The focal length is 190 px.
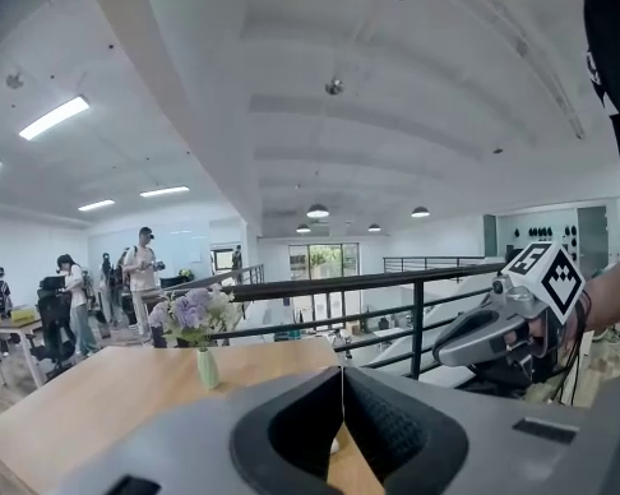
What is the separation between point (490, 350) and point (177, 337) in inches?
24.04

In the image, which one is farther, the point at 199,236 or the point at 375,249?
the point at 375,249

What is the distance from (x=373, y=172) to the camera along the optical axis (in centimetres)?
474.4

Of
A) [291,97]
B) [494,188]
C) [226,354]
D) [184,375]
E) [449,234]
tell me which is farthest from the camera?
[449,234]

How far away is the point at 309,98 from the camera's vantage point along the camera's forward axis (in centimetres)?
277.9

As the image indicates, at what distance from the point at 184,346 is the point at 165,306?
61.7 centimetres

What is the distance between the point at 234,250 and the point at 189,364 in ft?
16.644

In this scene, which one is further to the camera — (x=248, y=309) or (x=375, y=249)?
(x=375, y=249)

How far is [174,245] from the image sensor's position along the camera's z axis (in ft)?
15.091

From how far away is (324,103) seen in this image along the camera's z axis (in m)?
2.874

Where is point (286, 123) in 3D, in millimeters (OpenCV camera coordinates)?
(-474, -2259, 3305)

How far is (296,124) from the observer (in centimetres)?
334.0

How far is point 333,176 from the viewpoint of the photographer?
495.7 centimetres

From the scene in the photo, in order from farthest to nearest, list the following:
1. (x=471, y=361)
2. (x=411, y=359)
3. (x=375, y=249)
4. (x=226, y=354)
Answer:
(x=375, y=249) → (x=411, y=359) → (x=226, y=354) → (x=471, y=361)

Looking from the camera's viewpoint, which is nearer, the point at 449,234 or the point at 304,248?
the point at 449,234

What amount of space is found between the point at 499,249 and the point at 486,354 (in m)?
6.852

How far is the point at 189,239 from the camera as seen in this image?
4763 mm

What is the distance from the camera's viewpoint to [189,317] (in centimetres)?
43.4

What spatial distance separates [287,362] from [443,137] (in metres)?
4.719

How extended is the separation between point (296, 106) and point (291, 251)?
4.857 m

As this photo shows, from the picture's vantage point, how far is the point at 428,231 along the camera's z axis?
5783mm

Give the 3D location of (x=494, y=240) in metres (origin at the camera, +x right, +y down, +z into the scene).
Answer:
(5.464, -0.396, 4.280)

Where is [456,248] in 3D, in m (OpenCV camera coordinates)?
(4.444, -0.095, 4.930)
